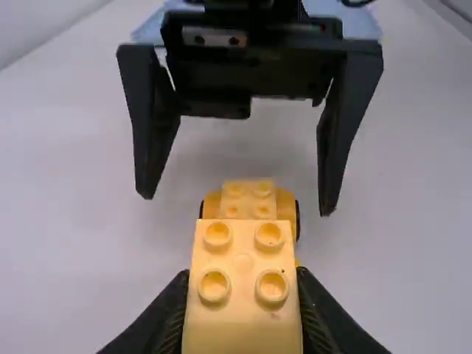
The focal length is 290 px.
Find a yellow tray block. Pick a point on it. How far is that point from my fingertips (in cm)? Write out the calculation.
Where the fingertips would meet: pixel (243, 284), depth ≈ 9.5 cm
Yellow tray block: pixel (243, 307), depth ≈ 7.7 cm
Forward = object depth − fingertip depth = 7.7 − 9.5 = -1.8 cm
Right of the fingertips ≈ 0.0 cm
Down from the fingertips ≈ 0.0 cm
Distance = √(forward² + right² + down²) = √((-1.8)² + 0.0² + 0.0²) = 1.8 cm
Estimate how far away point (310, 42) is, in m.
0.146
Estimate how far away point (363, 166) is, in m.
0.238
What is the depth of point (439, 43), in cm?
41.4
